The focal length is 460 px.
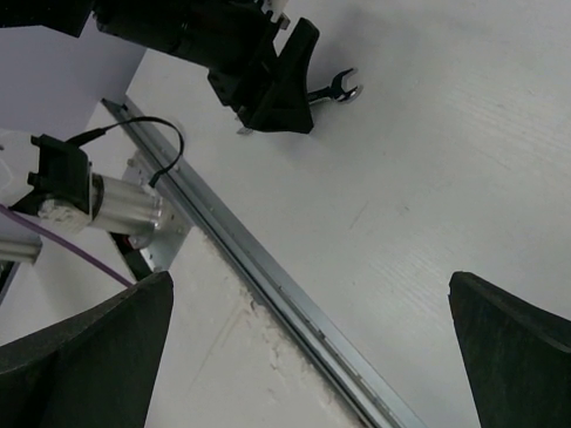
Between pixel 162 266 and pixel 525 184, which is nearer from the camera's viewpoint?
pixel 525 184

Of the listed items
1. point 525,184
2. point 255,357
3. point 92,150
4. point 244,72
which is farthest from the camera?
point 92,150

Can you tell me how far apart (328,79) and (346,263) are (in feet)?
0.61

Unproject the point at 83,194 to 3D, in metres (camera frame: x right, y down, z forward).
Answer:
(-0.218, -0.022, 0.512)

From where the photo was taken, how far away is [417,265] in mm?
348

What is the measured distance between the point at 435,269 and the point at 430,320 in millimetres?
38

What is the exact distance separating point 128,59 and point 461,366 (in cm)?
71.3

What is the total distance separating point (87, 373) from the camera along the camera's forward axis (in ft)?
0.31

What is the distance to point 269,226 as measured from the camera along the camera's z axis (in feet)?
1.54

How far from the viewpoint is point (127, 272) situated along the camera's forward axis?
633 mm

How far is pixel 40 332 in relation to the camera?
0.327 feet

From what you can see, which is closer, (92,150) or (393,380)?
(393,380)

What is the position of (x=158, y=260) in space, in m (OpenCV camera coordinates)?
(-0.155, 0.058, 0.578)

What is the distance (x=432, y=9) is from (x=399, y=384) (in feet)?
1.01

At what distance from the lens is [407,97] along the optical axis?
0.39 m

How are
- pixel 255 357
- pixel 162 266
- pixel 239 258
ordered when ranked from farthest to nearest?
pixel 162 266 → pixel 239 258 → pixel 255 357

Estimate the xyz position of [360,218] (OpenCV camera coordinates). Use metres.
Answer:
(0.065, 0.004, 0.394)

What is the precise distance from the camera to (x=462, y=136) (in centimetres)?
34.4

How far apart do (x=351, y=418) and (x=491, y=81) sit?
0.28 metres

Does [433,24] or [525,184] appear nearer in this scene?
[525,184]

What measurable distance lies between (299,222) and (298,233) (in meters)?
0.01

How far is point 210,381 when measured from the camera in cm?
47.2

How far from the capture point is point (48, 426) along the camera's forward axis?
8.2 centimetres
